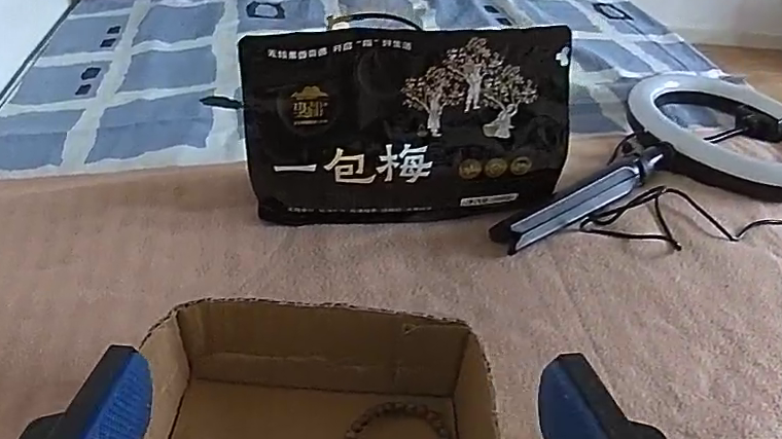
Would the test x > width / 2 evaluate to true for the shallow cardboard box @ column 253, row 377?
[A] yes [B] no
=> B
If one arm comes in from the left edge of the photo and another from the right, which arm is nearer to the shallow cardboard box @ column 253, row 377, right or left?
[A] left [B] right
=> A
